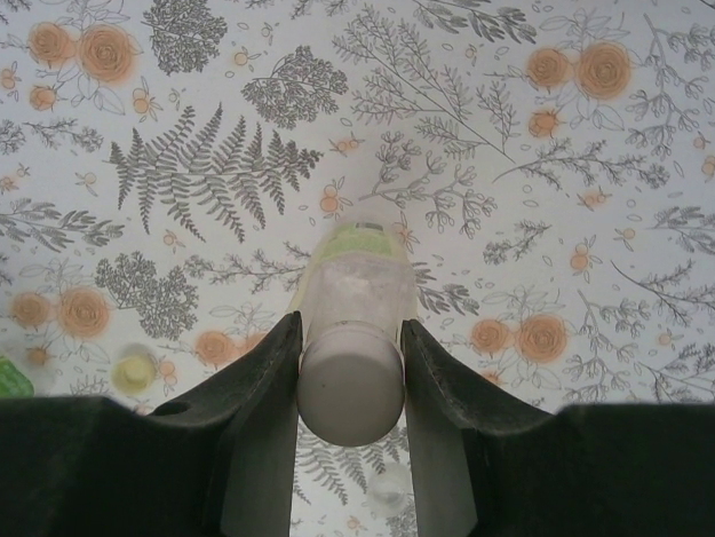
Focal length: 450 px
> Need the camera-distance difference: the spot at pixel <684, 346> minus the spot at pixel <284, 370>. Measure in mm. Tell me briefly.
Roughly 244 mm.
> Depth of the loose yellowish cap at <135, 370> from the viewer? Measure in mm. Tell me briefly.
357 mm, roughly.
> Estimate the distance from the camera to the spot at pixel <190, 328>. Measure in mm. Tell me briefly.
It's roughly 351 mm from the lens.
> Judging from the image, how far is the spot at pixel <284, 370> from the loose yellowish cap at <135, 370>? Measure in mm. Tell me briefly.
The distance is about 303 mm.
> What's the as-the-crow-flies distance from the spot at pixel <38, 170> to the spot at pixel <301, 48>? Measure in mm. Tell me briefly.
Around 217 mm.
